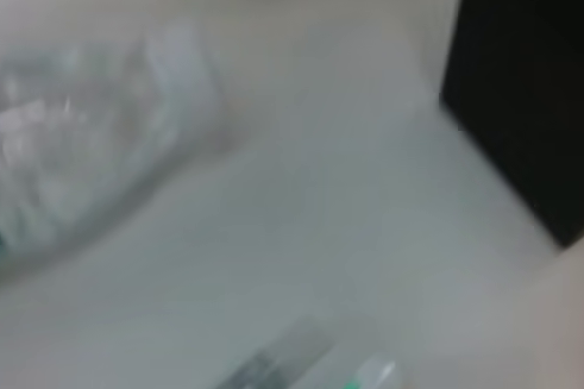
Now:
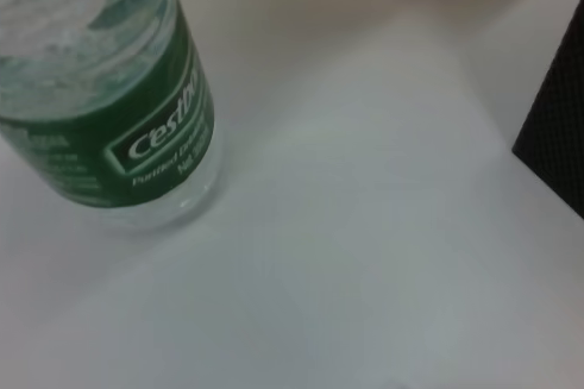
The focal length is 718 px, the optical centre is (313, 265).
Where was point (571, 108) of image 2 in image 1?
[471, 61]
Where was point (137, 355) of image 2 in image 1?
[71, 268]
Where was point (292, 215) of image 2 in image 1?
[224, 151]
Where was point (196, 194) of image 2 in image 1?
[132, 124]
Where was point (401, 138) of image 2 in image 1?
[334, 84]
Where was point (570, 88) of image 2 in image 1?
[467, 41]
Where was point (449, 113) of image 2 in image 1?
[382, 63]
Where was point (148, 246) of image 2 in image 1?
[90, 171]
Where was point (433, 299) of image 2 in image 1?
[345, 236]
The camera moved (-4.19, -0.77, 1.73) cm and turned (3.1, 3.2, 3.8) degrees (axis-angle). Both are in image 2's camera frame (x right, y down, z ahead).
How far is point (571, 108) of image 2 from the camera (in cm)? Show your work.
Same point in image 1: (471, 61)
Lens distortion: small
Without the rotation = (471, 61) rotated by (-3.1, -3.2, -3.8) degrees = (415, 96)
Shift in x = 415 − 571 = -156 px
Pixels from centre = 415 − 313 = 102 px
Depth = (focal length × move right − pixels from centre × move ahead) / shift = (718 × (-4.19) − 102 × 1.73) / (-156) = (-3008.42 − 176.46) / (-156) = -3184.88 / (-156) = 20.4 cm
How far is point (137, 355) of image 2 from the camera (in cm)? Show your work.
Same point in image 1: (71, 268)
Lens distortion: small
Without the rotation = (71, 268) rotated by (-3.1, -3.2, -3.8) degrees = (27, 325)
Shift in x = 27 − 137 = -110 px
Pixels from centre = 27 − 313 = -286 px
Depth = (focal length × move right − pixels from centre × move ahead) / shift = (718 × (-4.19) − (-286) × 1.73) / (-110) = (-3008.42 − (-494.78)) / (-110) = -2513.64 / (-110) = 22.9 cm
